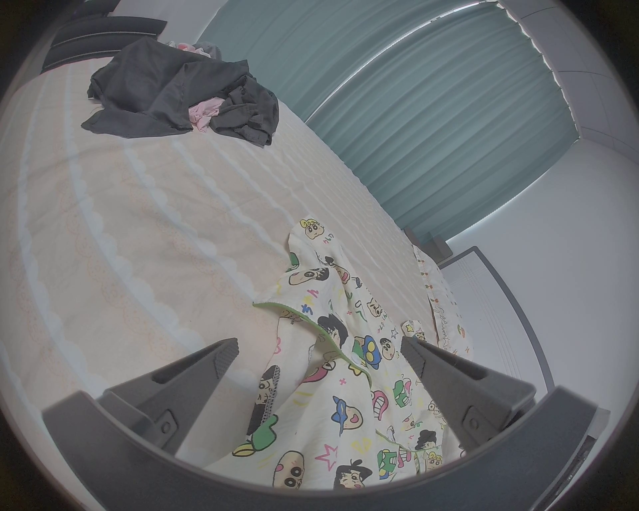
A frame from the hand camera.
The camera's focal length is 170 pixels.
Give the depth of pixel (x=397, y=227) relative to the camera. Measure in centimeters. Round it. 114cm
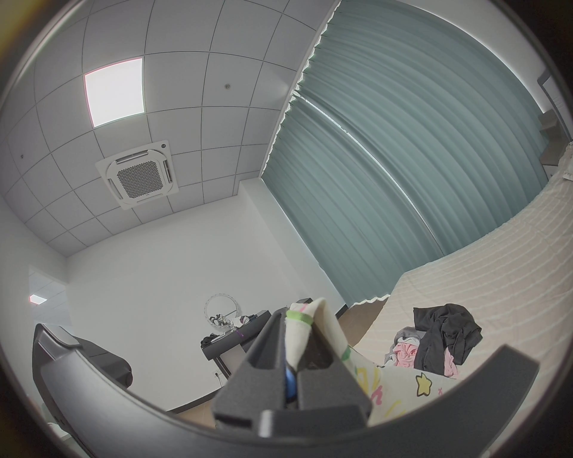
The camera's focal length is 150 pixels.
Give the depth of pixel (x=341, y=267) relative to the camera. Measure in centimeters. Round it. 216cm
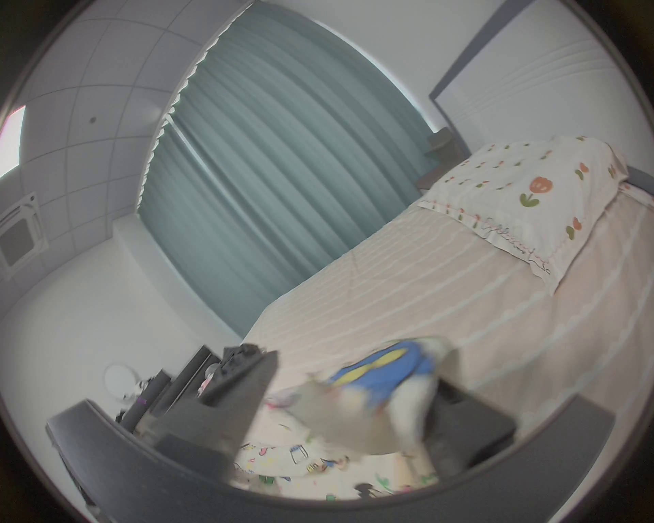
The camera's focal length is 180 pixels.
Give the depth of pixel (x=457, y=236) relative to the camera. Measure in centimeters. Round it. 43cm
